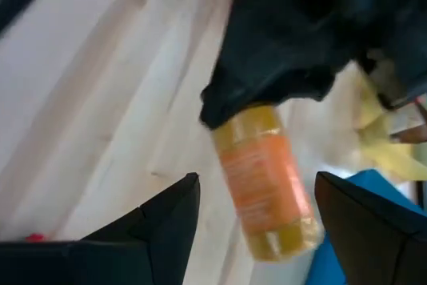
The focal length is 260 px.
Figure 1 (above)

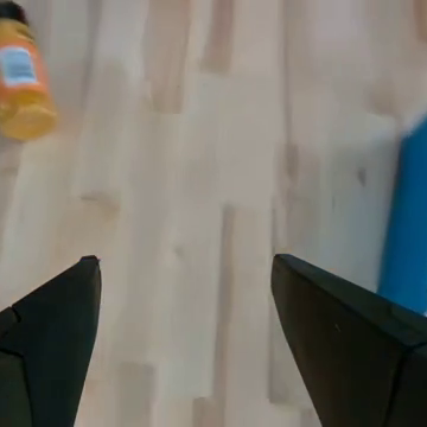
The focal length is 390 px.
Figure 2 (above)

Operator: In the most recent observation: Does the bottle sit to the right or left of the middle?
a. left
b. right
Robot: a
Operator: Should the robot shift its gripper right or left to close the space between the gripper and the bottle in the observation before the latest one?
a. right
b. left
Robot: a
